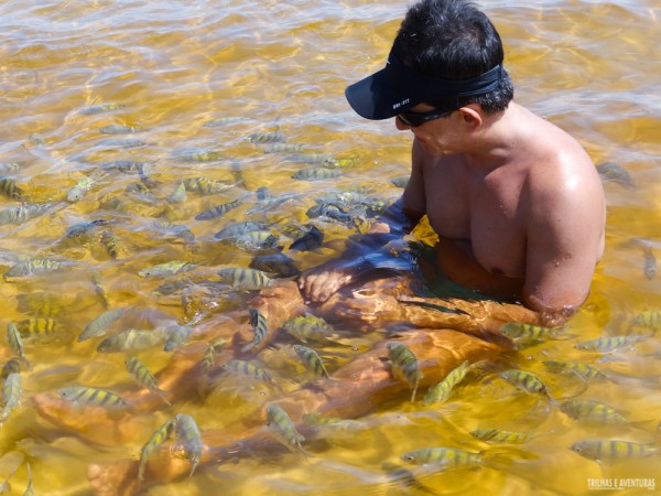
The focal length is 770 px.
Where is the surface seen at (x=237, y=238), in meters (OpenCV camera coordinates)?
(-0.69, -0.07, 5.68)

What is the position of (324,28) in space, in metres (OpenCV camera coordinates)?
(-0.08, -3.07, 10.68)

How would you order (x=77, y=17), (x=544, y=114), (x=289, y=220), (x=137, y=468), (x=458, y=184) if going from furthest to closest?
(x=77, y=17) > (x=544, y=114) > (x=289, y=220) > (x=458, y=184) > (x=137, y=468)

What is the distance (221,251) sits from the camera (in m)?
5.64

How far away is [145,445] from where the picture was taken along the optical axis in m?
3.72

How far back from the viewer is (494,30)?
3.80 m

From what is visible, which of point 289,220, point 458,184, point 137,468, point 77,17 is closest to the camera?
point 137,468

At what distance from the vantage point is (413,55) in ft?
12.4

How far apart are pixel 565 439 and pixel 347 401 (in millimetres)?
1103

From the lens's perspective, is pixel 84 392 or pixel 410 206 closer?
pixel 84 392

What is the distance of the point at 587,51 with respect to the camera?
950 cm

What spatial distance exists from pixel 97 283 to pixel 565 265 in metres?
3.11

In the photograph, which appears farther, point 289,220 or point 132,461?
point 289,220

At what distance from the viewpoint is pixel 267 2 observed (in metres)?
11.9

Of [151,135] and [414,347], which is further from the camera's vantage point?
[151,135]

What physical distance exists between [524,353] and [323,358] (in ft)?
3.80

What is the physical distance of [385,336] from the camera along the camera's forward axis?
450 cm

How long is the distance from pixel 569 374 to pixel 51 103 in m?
6.87

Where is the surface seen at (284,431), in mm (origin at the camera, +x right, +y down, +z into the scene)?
(-223, 895, 3736)

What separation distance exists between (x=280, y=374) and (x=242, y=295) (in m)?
0.77

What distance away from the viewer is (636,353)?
442cm

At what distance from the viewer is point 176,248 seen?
573 centimetres

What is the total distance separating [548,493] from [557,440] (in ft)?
1.24
